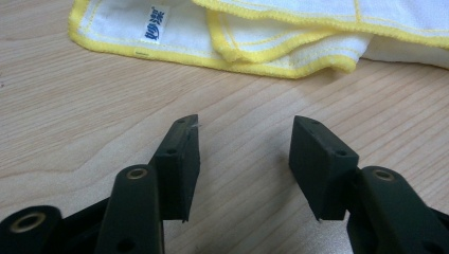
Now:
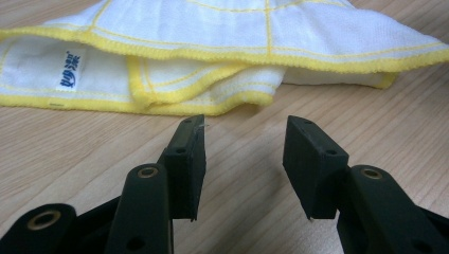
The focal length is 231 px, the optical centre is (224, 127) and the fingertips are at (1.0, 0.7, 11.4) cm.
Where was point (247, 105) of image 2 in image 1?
[329, 70]
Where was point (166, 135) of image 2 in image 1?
[247, 92]
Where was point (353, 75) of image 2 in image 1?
[438, 51]
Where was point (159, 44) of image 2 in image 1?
[247, 5]
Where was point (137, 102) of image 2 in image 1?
[222, 57]
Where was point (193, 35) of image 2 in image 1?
[279, 1]
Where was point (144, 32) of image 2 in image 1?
out of view
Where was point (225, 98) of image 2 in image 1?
[307, 62]
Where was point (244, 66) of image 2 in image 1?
[330, 32]
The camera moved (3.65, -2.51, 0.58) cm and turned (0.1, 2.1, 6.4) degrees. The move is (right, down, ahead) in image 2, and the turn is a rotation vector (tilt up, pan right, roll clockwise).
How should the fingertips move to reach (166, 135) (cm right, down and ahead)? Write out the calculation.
Same point in image 1: (247, 92)
Lens distortion: small
Without the rotation = (247, 92) rotated by (-0.1, -2.1, -6.4) degrees = (234, 91)
Parallax in x = 234 - 166 = 68 px
Pixels from centre = 234 - 224 = 10 px
Depth = (focal length * move right - pixels from centre * move ahead) / parallax = (231 * 3.65 - 10 * 0.58) / 68 = (843.15 - 5.8) / 68 = 837.35 / 68 = 12.3 cm
Right of the camera = (x - centre x) * depth / focal length = (166 - 224) * 12.3 / 231 = -3.1 cm
Down from the camera = (y - centre y) * depth / focal length = (135 - 127) * 12.3 / 231 = 0.4 cm
From the fingertips = (right, down, depth) - fingertips = (-3.1, 0.4, 12.3) - (1.0, 0.7, 11.4) = (-4.1, -0.3, 0.9) cm
Would closing now pinch that exact spot? maybe
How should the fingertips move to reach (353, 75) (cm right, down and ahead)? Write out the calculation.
Same point in image 1: (438, 51)
Lens distortion: small
Without the rotation = (438, 51) rotated by (-0.1, -2.1, -6.4) degrees = (413, 32)
Parallax in x = 413 - 353 = 60 px
Pixels from centre = 413 - 224 = 189 px
Depth = (focal length * move right - pixels from centre * move ahead) / parallax = (231 * 3.65 - 189 * 0.58) / 60 = (843.15 - 109.62) / 60 = 733.53 / 60 = 12.2 cm
Right of the camera = (x - centre x) * depth / focal length = (353 - 224) * 12.2 / 231 = 6.8 cm
Down from the camera = (y - centre y) * depth / focal length = (75 - 127) * 12.2 / 231 = -2.7 cm
From the fingertips = (right, down, depth) - fingertips = (6.8, -2.7, 12.2) - (1.0, 0.7, 11.4) = (5.8, -3.4, 0.8) cm
Would closing now pinch that exact spot? no
